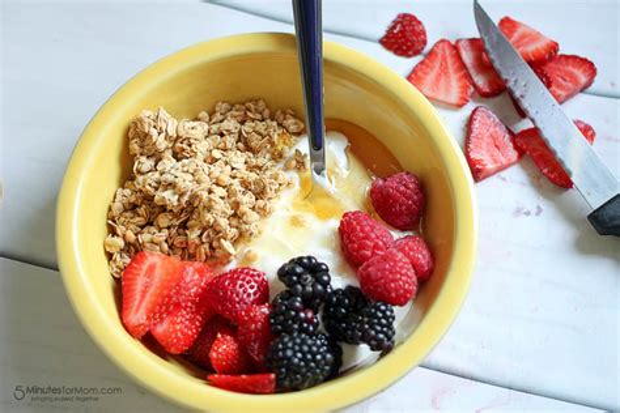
the strawberry slice at x=185, y=310 length	3.3 cm
the blackberry at x=302, y=360 measured width	2.4 cm
depth reading for the blackberry at x=302, y=360	40.4 cm
the raspberry at x=398, y=200 breadth	2.1 cm
